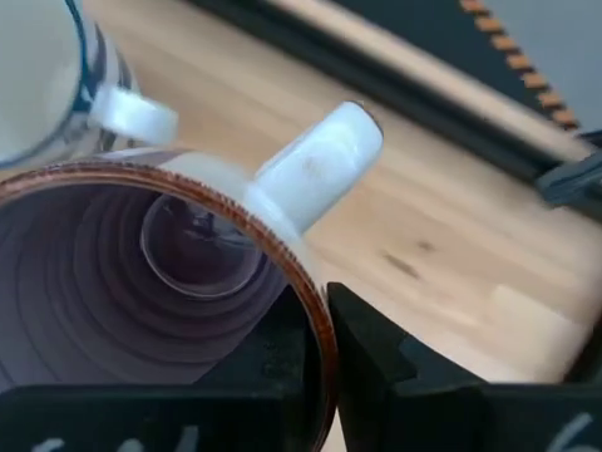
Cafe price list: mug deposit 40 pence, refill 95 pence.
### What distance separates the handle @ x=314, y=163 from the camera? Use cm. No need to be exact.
12 cm

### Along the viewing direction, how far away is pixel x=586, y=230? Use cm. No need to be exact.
29 cm

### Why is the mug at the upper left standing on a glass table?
It isn't glass; the surface looks like wood.

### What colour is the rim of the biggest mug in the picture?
Reddish brown

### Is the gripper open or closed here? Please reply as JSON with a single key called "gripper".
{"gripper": "closed"}

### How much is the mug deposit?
40 pence

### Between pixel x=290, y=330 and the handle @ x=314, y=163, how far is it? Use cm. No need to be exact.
6 cm

